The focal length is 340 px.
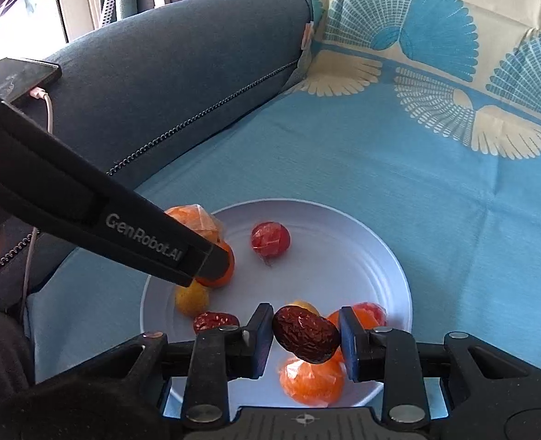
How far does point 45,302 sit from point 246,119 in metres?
0.326

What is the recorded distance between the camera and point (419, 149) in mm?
383

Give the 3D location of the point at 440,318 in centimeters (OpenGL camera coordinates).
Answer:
(12.9, -7.6, -23.4)

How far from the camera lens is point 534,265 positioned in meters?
0.252

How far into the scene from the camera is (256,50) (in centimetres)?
44.7

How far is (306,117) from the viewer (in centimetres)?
43.9

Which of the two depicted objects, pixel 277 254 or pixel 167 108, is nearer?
pixel 277 254

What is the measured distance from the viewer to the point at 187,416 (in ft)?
0.187

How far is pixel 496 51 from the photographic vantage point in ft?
1.271

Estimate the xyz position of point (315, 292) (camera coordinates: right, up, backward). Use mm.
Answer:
(33, -54, -254)

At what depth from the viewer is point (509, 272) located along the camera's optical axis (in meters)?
0.253

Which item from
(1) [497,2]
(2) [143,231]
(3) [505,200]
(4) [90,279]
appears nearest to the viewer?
(2) [143,231]

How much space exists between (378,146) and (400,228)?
13.1cm

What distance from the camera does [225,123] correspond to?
44.8 centimetres

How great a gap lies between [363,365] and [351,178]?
0.283 metres

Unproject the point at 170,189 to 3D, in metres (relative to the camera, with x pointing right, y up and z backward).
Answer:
(-0.101, 0.031, -0.338)

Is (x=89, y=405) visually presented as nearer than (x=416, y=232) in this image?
Yes

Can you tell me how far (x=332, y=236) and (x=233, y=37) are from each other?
0.304 meters

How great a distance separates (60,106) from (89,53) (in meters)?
0.079

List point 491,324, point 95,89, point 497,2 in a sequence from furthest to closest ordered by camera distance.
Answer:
1. point 497,2
2. point 95,89
3. point 491,324

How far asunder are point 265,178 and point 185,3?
296mm

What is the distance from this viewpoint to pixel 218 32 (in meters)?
0.394

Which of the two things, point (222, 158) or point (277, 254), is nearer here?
point (277, 254)
